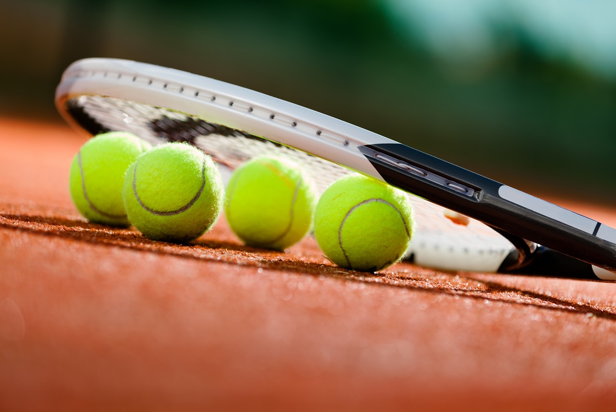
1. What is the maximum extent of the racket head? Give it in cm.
Approximately 32.6 cm.
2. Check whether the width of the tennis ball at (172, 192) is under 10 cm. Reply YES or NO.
YES
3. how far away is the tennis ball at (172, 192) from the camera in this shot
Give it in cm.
Around 55.3 cm.
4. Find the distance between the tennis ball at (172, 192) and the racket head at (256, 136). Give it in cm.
Around 7.0 cm.
